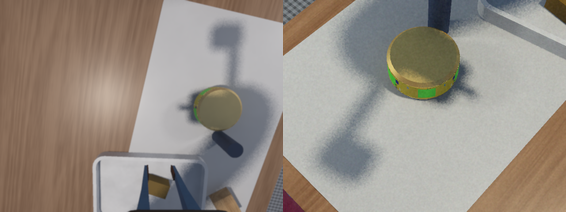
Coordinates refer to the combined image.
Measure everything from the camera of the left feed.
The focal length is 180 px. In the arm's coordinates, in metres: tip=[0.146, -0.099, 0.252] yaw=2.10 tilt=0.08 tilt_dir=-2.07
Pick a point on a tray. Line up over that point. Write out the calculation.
Tray: pixel (127, 177)
Going straight down, the gripper lands at: (152, 116)
Gap right in the image ≈ -0.051 m
Gap up in the image ≈ -0.139 m
Image right, in the arm's axes = (cos(yaw), sin(yaw)) = (cos(2.10), sin(2.10)) = (-0.505, 0.863)
Image up, in the arm's axes = (-sin(yaw), cos(yaw)) = (-0.863, -0.505)
Move = gap right × image right + gap up × image up = -0.051 × (-0.505, 0.863) + (-0.139) × (-0.863, -0.505) = (0.146, 0.026) m
Target = tip + move = (0.146, -0.099) + (0.146, 0.026) = (0.292, -0.073) m
Distance to move = √(0.146² + 0.026²) = 0.148 m
Already lined up (within 0.02 m)? 0.148 ≥ 0.02, so no
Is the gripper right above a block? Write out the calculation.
Block: pixel (158, 186)
Going straight down, the gripper lands at: (152, 116)
Gap right in the image ≈ 0.015 m
Gap up in the image ≈ -0.142 m
Image right, in the arm's axes = (cos(yaw), sin(yaw)) = (cos(2.10), sin(2.10)) = (-0.505, 0.863)
Image up, in the arm's axes = (-sin(yaw), cos(yaw)) = (-0.863, -0.505)
Move = gap right × image right + gap up × image up = 0.015 × (-0.505, 0.863) + (-0.142) × (-0.863, -0.505) = (0.115, 0.085) m
Target = tip + move = (0.146, -0.099) + (0.115, 0.085) = (0.261, -0.014) m
Distance to move = √(0.115² + 0.085²) = 0.143 m
Lined up (within 0.02 m)? 0.143 ≥ 0.02, so no
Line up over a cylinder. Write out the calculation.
Cylinder: pixel (227, 144)
Going straight down, the gripper lands at: (152, 116)
Gap right in the image ≈ 0.132 m
Gap up in the image ≈ -0.031 m
Image right, in the arm's axes = (cos(yaw), sin(yaw)) = (cos(2.10), sin(2.10)) = (-0.505, 0.863)
Image up, in the arm's axes = (-sin(yaw), cos(yaw)) = (-0.863, -0.505)
Move = gap right × image right + gap up × image up = 0.132 × (-0.505, 0.863) + (-0.031) × (-0.863, -0.505) = (-0.040, 0.130) m
Target = tip + move = (0.146, -0.099) + (-0.040, 0.130) = (0.106, 0.031) m
Distance to move = √((-0.040)² + 0.130²) = 0.136 m
Already lined up (within 0.02 m)? 0.136 ≥ 0.02, so no
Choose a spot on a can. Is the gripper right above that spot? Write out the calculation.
Can: pixel (217, 108)
Going straight down, the gripper lands at: (152, 116)
Gap right in the image ≈ 0.121 m
Gap up in the image ≈ 0.027 m
Image right, in the arm's axes = (cos(yaw), sin(yaw)) = (cos(2.10), sin(2.10)) = (-0.505, 0.863)
Image up, in the arm's axes = (-sin(yaw), cos(yaw)) = (-0.863, -0.505)
Move = gap right × image right + gap up × image up = 0.121 × (-0.505, 0.863) + 0.027 × (-0.863, -0.505) = (-0.084, 0.091) m
Target = tip + move = (0.146, -0.099) + (-0.084, 0.091) = (0.062, -0.008) m
Distance to move = √((-0.084)² + 0.091²) = 0.124 m
Lined up (within 0.02 m)? 0.124 ≥ 0.02, so no
